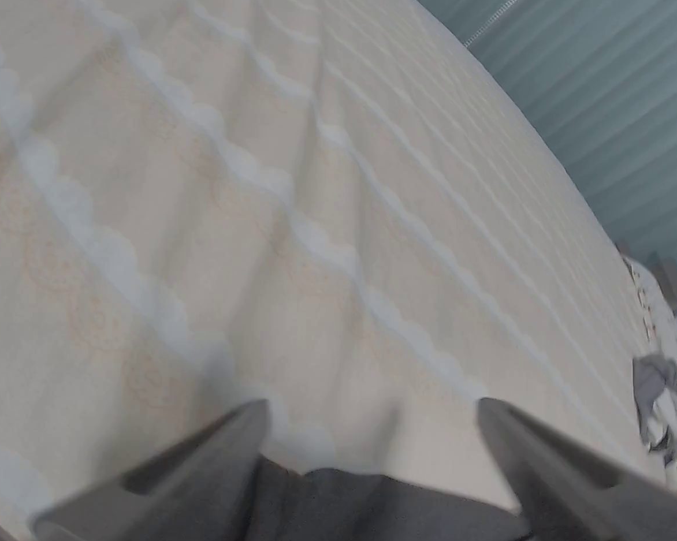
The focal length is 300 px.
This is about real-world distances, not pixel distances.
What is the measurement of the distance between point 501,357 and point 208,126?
23.9 cm

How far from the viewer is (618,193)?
108.4 cm

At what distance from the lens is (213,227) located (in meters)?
0.124

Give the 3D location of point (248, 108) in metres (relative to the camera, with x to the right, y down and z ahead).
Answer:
(-0.054, -0.094, 0.160)

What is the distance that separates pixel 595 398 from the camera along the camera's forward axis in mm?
274

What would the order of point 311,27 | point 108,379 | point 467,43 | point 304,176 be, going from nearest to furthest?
point 108,379 < point 304,176 < point 311,27 < point 467,43

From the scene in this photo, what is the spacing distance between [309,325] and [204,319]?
0.145ft

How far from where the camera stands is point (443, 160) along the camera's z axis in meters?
0.274

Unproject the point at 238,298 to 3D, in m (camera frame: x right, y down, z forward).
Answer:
(-0.040, 0.011, 0.118)

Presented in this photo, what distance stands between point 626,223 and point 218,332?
6.128 ft

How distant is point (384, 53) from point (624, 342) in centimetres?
71.5

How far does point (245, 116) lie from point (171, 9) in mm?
121

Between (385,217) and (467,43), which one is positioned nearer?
(385,217)

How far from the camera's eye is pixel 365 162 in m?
0.201

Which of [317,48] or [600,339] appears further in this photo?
[600,339]

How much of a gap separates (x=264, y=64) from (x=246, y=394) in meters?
0.207

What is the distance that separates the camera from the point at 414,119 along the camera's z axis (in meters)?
0.281

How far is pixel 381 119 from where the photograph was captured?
0.790 ft

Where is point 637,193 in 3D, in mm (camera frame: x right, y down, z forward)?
(1467, -373, 1024)

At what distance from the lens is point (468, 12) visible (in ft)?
3.246

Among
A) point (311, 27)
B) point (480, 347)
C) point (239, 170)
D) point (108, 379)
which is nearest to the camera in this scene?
point (108, 379)

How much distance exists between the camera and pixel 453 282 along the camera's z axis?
201mm

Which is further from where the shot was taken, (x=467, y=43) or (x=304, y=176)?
(x=467, y=43)
